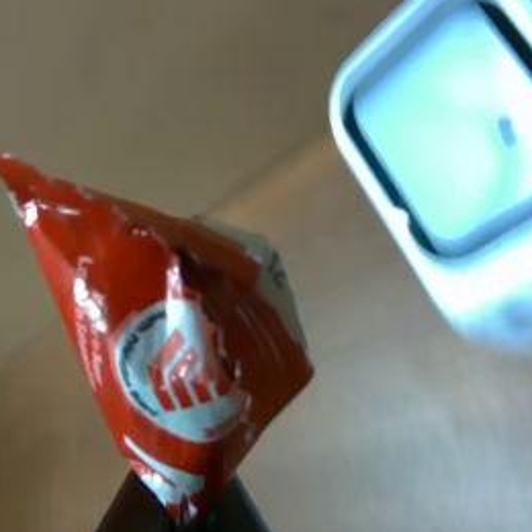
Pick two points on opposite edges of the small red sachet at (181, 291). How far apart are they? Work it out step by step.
Real size: about 2.5 cm
Edge pixels: (73, 341), (272, 250)
Size in pixels = sqrt((272 - 73)^2 + (341 - 250)^2) = 219 px
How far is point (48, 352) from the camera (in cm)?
70.7
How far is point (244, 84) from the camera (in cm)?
35.3
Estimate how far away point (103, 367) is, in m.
0.071
